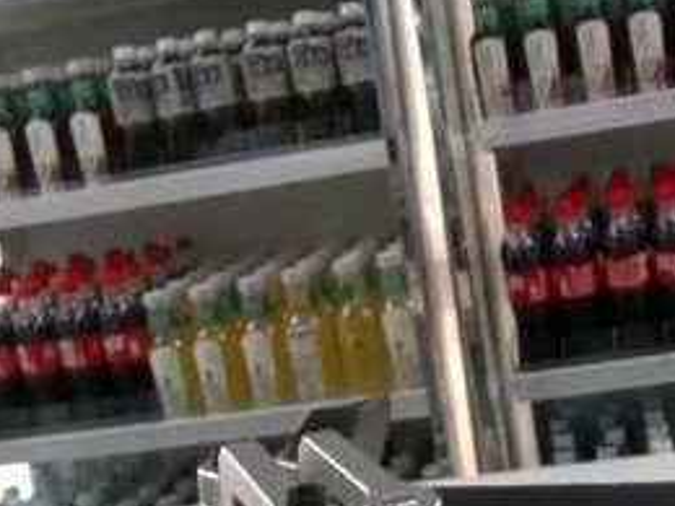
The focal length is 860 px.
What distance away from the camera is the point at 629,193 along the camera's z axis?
1141 millimetres

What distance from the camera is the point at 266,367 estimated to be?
4.317ft

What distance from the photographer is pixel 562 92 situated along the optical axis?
117.6 centimetres

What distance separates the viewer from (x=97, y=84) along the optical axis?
1.407m

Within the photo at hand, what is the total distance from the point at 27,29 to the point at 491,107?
3.213ft

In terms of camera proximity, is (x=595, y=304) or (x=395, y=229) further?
(x=395, y=229)

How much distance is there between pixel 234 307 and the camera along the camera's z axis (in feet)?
4.503

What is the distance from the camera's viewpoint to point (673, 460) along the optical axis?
61.1cm

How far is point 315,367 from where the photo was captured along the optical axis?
1.292 meters

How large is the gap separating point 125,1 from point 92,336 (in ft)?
1.856

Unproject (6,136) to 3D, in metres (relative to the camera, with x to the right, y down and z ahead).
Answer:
(-0.491, -0.180, 1.447)

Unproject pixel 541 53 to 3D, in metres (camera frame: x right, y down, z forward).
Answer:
(0.283, -0.280, 1.164)

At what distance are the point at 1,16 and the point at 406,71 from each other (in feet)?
2.725

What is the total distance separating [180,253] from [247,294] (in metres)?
0.324

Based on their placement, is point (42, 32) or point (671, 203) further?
point (42, 32)

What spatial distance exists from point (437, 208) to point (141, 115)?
20.64 inches

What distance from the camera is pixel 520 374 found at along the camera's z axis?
3.838 ft

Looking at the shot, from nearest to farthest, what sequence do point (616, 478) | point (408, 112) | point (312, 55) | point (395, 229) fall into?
point (616, 478) < point (408, 112) < point (312, 55) < point (395, 229)

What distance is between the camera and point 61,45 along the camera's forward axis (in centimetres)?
175.0

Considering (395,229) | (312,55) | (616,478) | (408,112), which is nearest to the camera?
(616,478)

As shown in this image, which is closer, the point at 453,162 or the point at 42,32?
the point at 453,162

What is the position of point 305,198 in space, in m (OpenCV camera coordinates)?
(-0.051, -0.099, 1.603)

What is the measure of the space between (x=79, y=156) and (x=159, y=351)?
0.326 meters
